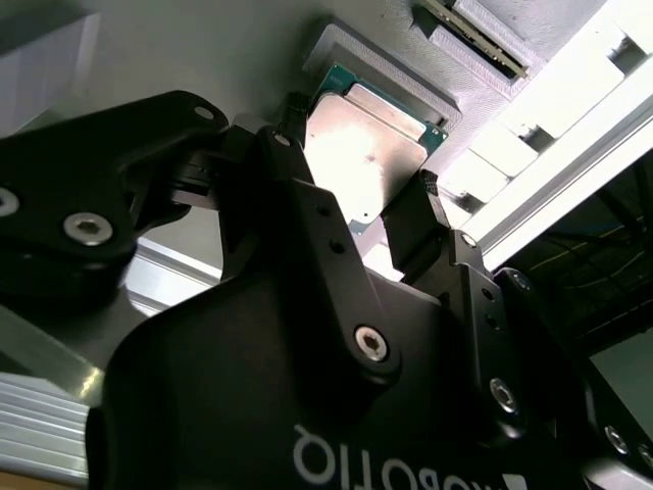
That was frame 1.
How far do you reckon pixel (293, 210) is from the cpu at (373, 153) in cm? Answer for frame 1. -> 7.2 cm
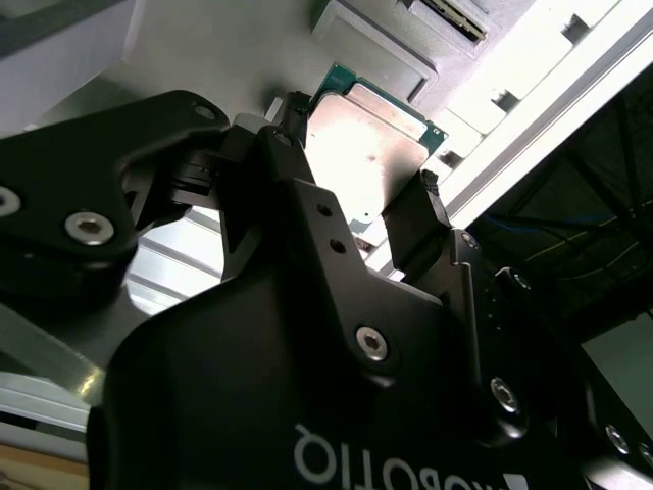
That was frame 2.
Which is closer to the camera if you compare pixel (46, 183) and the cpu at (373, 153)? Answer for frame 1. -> pixel (46, 183)
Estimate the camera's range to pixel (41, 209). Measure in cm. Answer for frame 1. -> 6.2 cm
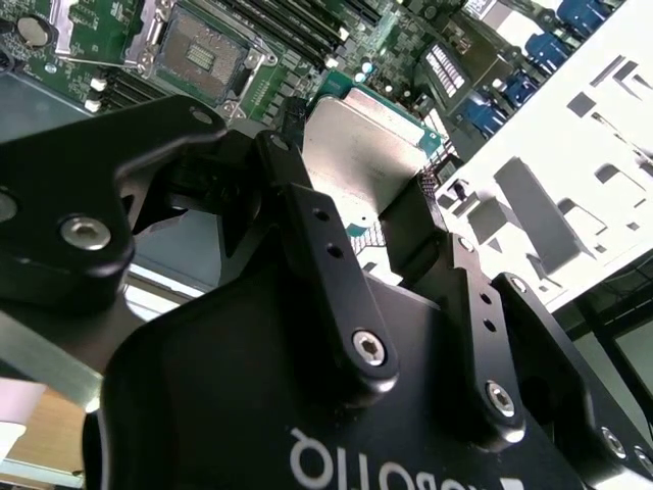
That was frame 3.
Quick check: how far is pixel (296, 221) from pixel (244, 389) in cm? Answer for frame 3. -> 3.7 cm
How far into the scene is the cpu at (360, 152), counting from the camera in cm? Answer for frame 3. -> 14.7 cm
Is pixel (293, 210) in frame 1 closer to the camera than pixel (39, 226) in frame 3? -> no
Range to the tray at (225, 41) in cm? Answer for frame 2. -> 18.3 cm
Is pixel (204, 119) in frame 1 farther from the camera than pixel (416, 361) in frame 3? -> yes
